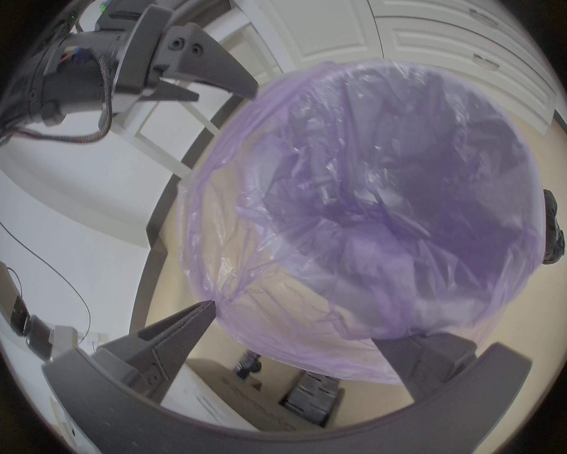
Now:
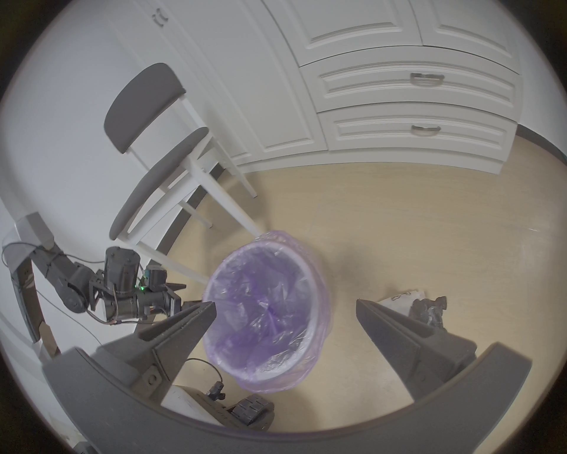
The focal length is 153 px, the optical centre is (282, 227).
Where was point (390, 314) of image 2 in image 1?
on the gripper
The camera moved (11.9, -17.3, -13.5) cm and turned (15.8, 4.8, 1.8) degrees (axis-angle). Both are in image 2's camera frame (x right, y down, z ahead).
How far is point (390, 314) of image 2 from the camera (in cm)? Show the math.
Same point in image 1: it moves with the camera, so can't triangulate
Depth ≈ 6.2 cm
